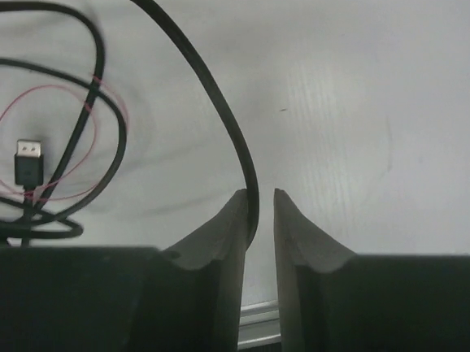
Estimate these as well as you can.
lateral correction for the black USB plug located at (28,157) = left
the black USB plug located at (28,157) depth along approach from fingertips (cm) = 9.6
